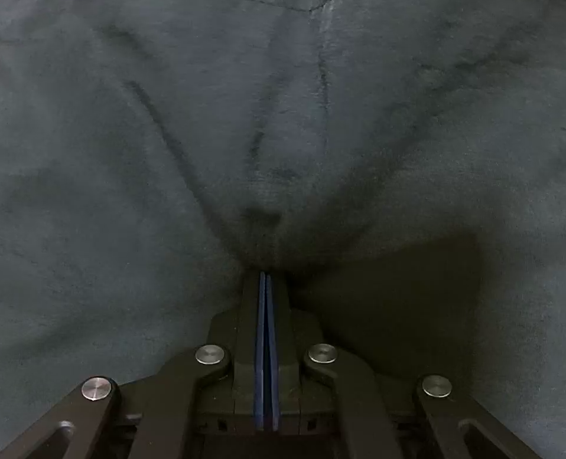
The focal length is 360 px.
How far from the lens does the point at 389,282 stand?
0.105m

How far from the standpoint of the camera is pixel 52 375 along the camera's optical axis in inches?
4.23

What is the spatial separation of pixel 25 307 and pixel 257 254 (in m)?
0.096

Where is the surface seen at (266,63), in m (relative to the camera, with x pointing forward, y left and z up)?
(0.122, 0.005, 0.060)

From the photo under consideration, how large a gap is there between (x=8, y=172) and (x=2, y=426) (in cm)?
10.9

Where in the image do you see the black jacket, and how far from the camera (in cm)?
(132, 156), 11.9 cm

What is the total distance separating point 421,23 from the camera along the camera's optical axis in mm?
108

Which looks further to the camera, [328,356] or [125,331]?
[125,331]

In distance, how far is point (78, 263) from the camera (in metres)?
0.116

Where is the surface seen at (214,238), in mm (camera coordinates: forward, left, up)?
(117, 22, -3)

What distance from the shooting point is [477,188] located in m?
0.105

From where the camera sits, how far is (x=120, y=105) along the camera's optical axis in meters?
0.121

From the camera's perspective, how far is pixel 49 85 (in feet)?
0.402

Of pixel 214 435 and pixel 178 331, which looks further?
pixel 178 331

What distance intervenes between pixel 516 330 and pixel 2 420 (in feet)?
0.620

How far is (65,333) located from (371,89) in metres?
0.139

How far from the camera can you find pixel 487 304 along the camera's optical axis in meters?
0.098
